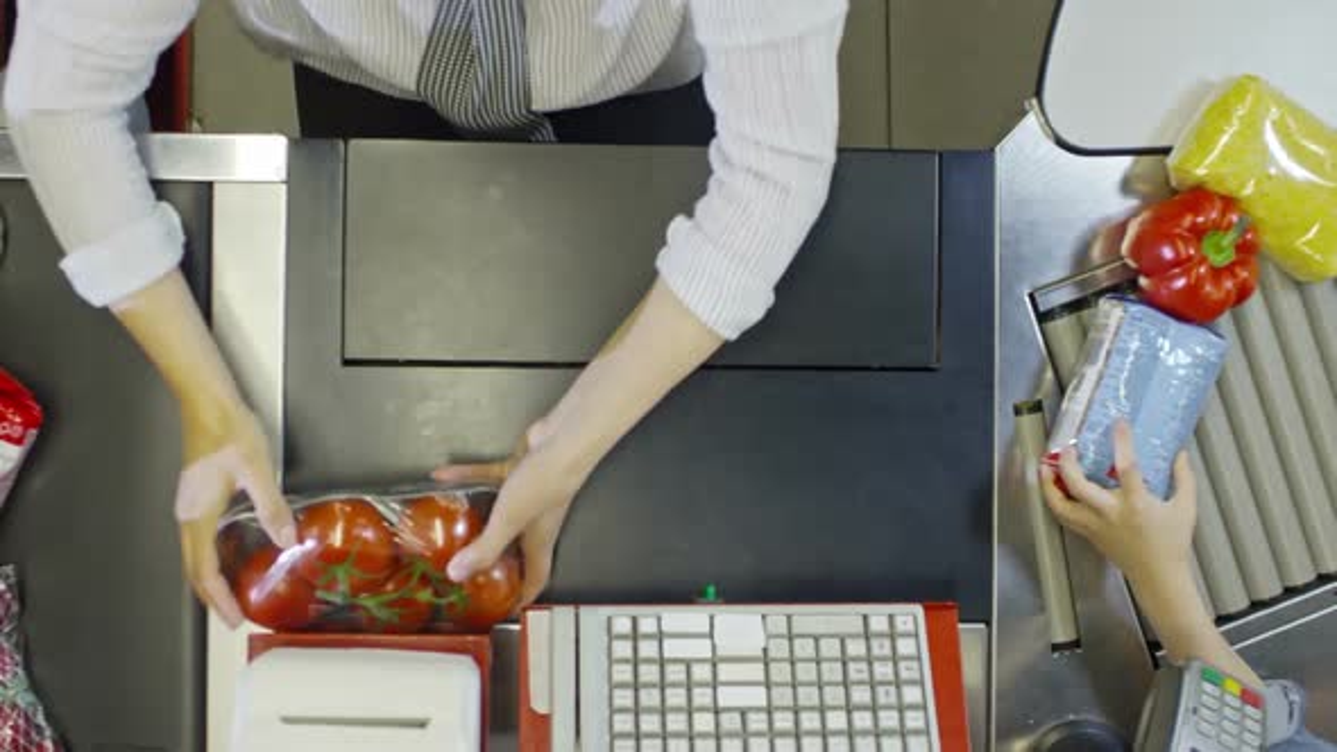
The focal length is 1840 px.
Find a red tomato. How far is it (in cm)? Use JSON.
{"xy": [345, 547], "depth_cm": 128.8}
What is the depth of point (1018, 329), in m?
1.381
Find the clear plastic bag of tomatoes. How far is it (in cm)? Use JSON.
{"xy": [370, 565], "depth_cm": 129.0}
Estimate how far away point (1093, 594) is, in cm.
137.8
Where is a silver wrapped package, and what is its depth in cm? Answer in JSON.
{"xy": [1138, 390], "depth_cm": 132.9}
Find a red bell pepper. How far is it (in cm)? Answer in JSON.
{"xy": [1193, 254], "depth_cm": 133.5}
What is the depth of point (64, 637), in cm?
131.8
